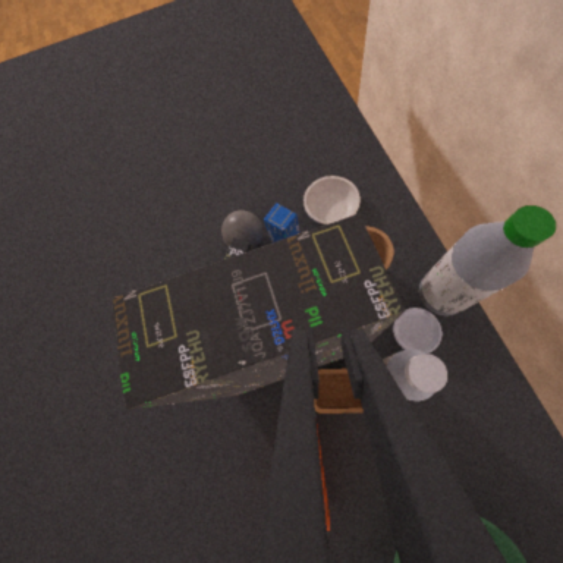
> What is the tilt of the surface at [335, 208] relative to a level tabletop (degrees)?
About 0°
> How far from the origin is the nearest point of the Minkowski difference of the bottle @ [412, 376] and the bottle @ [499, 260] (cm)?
About 8 cm
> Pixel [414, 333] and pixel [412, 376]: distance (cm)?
About 15 cm
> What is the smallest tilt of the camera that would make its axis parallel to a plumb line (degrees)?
About 20°
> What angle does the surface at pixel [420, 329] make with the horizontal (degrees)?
About 0°
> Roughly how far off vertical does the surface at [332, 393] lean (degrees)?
About 90°
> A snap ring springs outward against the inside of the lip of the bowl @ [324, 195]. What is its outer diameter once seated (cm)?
About 7 cm
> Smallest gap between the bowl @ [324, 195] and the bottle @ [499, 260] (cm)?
About 13 cm
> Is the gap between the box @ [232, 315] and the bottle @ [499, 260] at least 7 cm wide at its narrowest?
Yep
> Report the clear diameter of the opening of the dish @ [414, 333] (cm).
About 5 cm
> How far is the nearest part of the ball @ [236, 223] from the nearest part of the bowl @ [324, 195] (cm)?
About 7 cm
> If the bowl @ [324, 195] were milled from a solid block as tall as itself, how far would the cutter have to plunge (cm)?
About 2 cm
